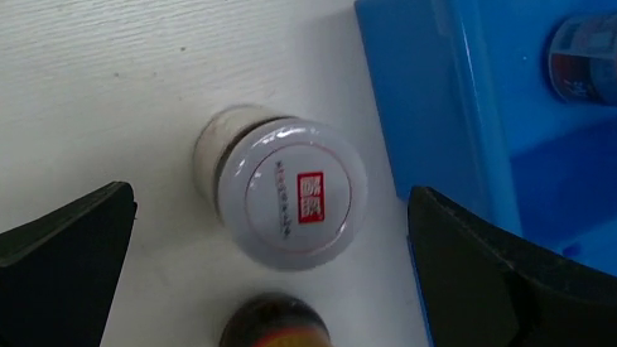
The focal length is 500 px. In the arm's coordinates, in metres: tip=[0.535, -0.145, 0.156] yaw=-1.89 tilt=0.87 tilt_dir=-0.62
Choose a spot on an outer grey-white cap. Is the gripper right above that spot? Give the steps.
Outer grey-white cap: at (292, 193)
Going straight down, the gripper lands at: (236, 177)
Offset right in the image ~ 0.021 m
Offset up in the image ~ -0.007 m
Image right, in the arm's axes = (cos(yaw), sin(yaw)) = (cos(-1.89), sin(-1.89)) = (-0.314, -0.949)
Image up, in the arm's axes = (-sin(yaw), cos(yaw)) = (0.949, -0.314)
Move = offset right * image right + offset up * image up = 0.021 * (-0.314, -0.949) + (-0.007) * (0.949, -0.314) = (-0.013, -0.018) m
Target = tip + move = (0.535, -0.145) + (-0.013, -0.018) = (0.522, -0.163) m
Length of the move = sqrt((-0.013)**2 + (-0.018)**2) = 0.022 m
Lined up (within 0.02 m)? 0.022 >= 0.02, so no
